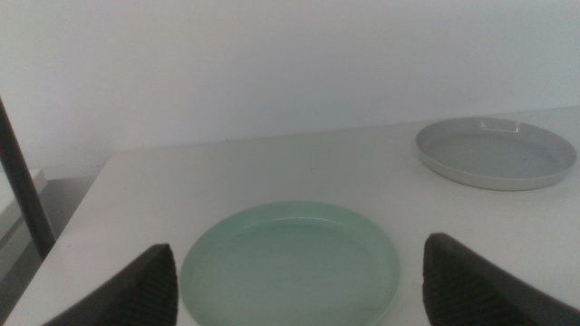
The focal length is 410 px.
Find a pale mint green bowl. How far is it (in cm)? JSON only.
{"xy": [290, 263], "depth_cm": 37.8}
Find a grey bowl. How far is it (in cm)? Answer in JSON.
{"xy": [496, 151], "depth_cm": 56.8}
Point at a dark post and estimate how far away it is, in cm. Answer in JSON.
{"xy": [23, 181], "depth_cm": 40.7}
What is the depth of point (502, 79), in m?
0.651
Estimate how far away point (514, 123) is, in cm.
62.2
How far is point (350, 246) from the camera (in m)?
0.393
